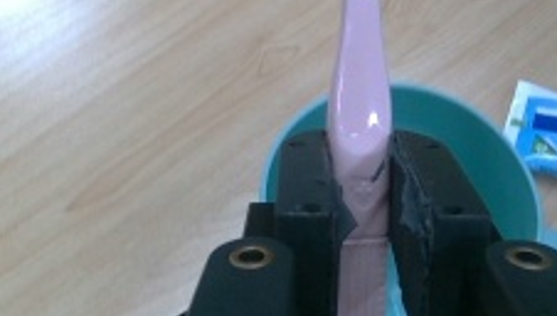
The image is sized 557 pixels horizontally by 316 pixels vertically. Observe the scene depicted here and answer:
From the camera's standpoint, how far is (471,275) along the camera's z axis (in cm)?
7.8

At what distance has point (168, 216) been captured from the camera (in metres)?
0.270

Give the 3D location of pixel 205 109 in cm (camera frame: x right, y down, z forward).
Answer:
(-3.9, -2.6, 30.2)

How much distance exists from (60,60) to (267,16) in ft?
0.403

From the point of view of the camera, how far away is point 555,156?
0.879ft

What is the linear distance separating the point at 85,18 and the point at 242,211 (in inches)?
6.36

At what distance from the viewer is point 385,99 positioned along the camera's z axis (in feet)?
0.374

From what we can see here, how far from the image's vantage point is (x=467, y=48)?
322 millimetres

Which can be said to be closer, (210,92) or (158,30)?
(210,92)

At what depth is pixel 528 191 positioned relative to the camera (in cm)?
16.3

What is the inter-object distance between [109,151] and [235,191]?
0.232 ft

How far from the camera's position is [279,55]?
0.321m

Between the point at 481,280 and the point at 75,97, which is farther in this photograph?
the point at 75,97

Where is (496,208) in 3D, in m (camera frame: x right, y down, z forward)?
(0.077, 0.018, 0.181)

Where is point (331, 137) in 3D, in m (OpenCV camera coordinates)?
(0.011, -0.004, 0.111)

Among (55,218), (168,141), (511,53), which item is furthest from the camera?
(511,53)

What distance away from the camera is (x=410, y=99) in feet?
0.612

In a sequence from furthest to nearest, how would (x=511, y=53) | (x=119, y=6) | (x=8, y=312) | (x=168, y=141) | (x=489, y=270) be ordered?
1. (x=119, y=6)
2. (x=511, y=53)
3. (x=168, y=141)
4. (x=8, y=312)
5. (x=489, y=270)

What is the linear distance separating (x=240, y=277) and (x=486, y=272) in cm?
3.5

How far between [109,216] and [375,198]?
0.639ft

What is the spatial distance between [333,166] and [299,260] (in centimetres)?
3.3

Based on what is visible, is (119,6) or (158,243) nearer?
(158,243)

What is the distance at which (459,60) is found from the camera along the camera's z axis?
12.48 inches
